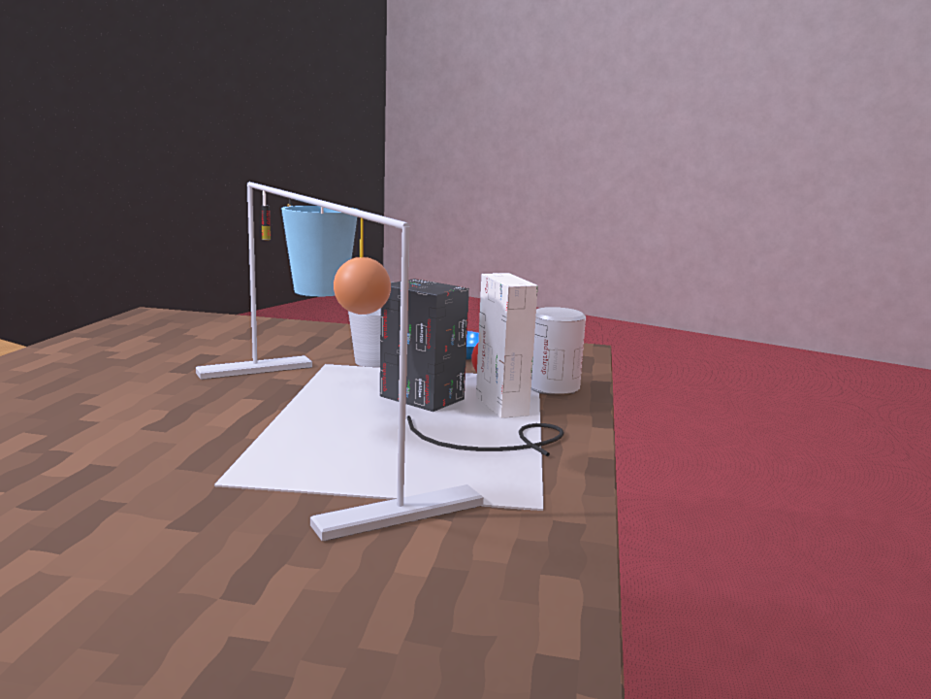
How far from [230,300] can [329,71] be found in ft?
4.869

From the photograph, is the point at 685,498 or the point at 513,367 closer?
the point at 513,367

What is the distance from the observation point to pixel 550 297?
473.9 cm

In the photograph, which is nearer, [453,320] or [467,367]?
[453,320]

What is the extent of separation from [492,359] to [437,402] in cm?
8.8

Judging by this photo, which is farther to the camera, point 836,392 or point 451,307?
point 836,392

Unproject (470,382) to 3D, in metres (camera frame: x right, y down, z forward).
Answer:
(0.008, 0.046, 1.117)

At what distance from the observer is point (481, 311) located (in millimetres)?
1018

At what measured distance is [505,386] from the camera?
0.966 m

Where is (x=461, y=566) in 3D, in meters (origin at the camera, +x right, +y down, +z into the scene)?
(-0.004, 0.177, 0.639)

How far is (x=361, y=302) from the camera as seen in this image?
0.724 metres

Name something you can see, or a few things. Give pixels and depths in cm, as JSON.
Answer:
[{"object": "box", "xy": [426, 344], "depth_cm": 97.3}, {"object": "cup", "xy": [317, 247], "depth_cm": 83.6}]

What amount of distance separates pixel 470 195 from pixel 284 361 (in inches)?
152.61

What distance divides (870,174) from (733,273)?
78.8 cm

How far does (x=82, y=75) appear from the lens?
330.5 cm

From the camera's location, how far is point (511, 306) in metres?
0.940

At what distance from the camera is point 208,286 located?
407.2cm

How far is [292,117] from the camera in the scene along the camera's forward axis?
4.383 m
